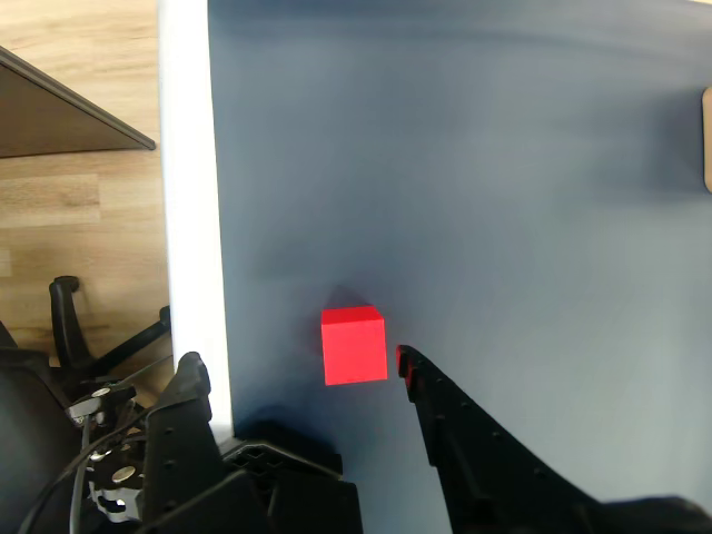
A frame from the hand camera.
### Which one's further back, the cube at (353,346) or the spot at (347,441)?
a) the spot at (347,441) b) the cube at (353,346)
a) the spot at (347,441)

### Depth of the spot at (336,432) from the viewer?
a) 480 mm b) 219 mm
b) 219 mm

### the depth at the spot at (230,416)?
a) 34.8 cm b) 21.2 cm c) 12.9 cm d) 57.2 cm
b) 21.2 cm

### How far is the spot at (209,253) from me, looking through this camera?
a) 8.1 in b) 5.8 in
a) 8.1 in

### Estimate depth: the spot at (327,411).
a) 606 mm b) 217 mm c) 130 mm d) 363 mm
b) 217 mm

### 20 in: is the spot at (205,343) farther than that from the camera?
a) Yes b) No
b) No

